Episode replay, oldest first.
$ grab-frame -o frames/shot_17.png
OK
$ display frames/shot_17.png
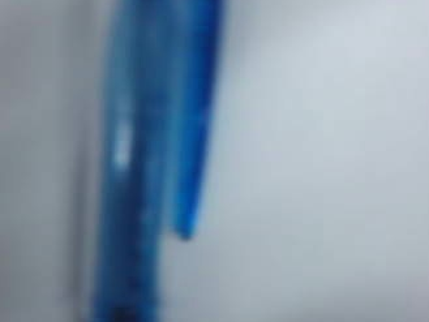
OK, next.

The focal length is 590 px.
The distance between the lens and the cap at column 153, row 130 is 8.2 cm.
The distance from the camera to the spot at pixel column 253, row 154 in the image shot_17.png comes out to 8.7 cm.
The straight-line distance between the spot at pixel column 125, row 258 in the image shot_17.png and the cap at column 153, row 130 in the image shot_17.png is 2.0 cm.
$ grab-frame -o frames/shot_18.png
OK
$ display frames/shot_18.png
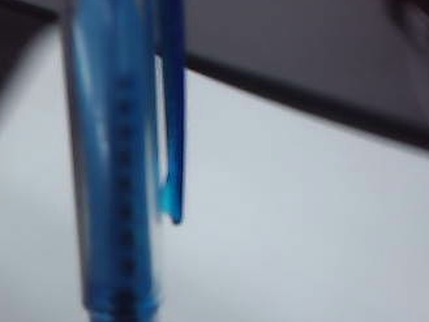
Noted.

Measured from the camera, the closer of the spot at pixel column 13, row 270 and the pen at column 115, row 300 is the pen at column 115, row 300.
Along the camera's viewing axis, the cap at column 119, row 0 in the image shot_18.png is 7.4 cm out.
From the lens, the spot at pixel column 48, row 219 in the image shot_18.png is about 48.4 cm away.
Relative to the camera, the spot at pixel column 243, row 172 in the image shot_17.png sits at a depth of 8.8 cm.
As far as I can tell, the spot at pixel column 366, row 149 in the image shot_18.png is 40.9 cm from the camera.
